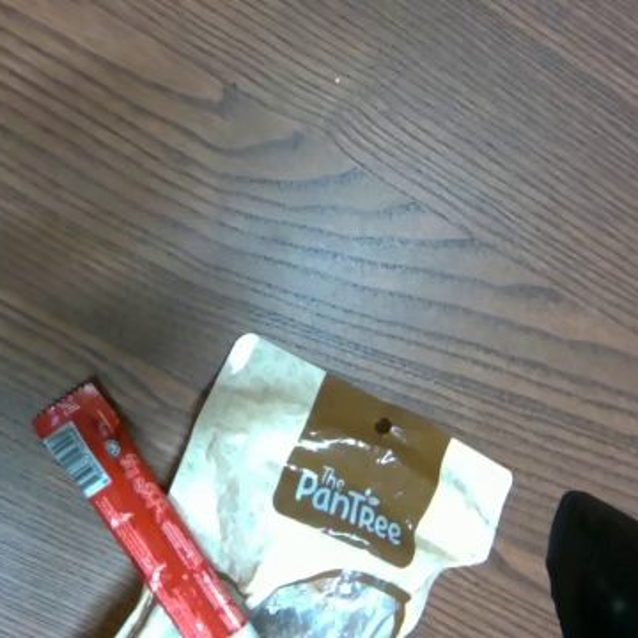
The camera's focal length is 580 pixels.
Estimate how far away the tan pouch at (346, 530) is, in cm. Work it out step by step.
Real size ≈ 12.8 cm
Edges: (186, 449), (436, 576)
Size in the image = √((436 - 186)² + (576 - 449)²) = 280 px
Distance from the camera = focal length × real size / size in the image = 580 × 12.8 / 280 = 26.5 cm
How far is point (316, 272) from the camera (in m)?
0.262
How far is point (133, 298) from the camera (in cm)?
25.5
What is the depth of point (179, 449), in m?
0.265
